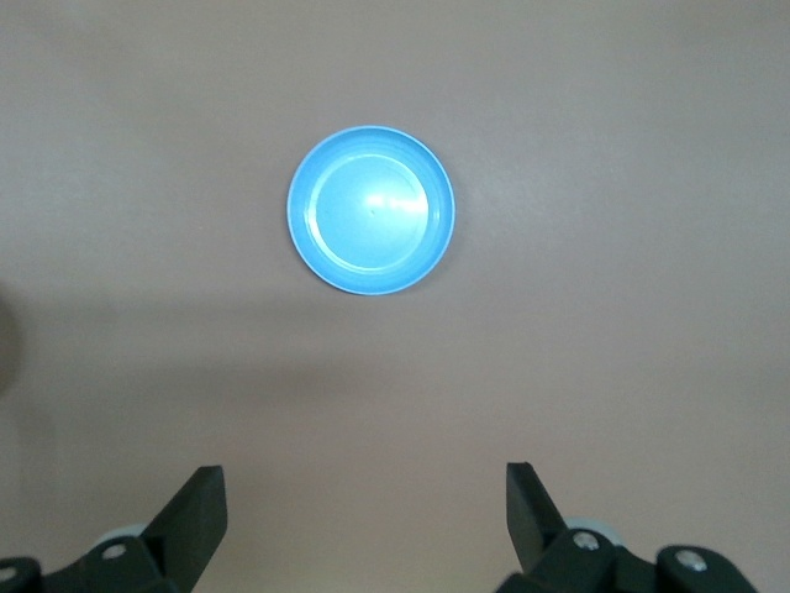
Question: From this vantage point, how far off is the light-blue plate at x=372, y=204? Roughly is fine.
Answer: 0.58 m.

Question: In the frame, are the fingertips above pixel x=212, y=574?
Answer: Yes.

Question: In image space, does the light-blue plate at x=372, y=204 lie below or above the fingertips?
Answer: Above.

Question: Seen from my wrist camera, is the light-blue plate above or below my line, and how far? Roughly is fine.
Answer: Up 0.12 m.

